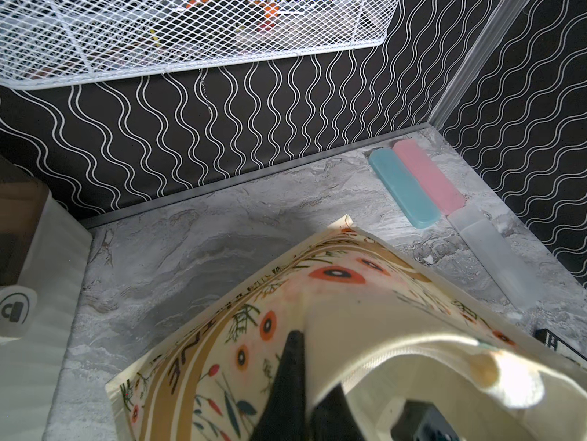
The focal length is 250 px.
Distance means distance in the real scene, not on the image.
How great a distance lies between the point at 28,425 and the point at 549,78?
0.996 metres

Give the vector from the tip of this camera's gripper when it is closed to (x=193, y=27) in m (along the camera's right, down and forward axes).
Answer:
(-0.095, -0.206, 0.120)

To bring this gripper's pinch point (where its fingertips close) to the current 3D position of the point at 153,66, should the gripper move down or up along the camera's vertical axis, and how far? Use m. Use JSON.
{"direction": "up", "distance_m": 0.176}

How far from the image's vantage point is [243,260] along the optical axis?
1.534 ft

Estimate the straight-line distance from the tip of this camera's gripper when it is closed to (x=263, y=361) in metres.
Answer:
0.028

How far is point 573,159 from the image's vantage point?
47.2 cm

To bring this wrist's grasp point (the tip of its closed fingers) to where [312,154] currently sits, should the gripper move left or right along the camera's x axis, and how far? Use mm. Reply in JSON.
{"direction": "right", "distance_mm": 42}

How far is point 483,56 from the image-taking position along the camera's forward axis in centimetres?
56.6

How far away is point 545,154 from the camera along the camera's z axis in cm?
51.5

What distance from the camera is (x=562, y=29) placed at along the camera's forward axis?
0.430 m

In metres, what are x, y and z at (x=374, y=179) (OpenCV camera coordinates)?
(0.200, -0.095, 0.589)

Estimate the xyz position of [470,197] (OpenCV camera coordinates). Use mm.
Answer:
(442, -55, 581)

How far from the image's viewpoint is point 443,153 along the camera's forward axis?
2.165 feet

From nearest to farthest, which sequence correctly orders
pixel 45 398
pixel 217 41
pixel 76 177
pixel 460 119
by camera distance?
pixel 217 41 < pixel 45 398 < pixel 76 177 < pixel 460 119

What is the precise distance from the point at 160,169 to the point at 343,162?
1.317 ft

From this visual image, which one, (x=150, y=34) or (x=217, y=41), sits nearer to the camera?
(x=150, y=34)

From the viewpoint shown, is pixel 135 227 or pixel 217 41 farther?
pixel 135 227

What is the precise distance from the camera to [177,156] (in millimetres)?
478

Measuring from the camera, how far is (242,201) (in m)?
0.527

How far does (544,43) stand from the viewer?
461 millimetres

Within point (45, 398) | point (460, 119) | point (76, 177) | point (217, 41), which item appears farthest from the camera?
point (460, 119)

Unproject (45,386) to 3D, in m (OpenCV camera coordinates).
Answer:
(-0.309, 0.195, 0.342)

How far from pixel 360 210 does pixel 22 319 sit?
0.522 m

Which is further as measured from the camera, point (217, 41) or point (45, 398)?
point (45, 398)

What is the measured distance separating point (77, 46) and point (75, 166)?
29.6cm

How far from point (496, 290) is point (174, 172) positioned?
2.253 ft

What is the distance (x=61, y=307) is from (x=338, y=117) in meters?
0.583
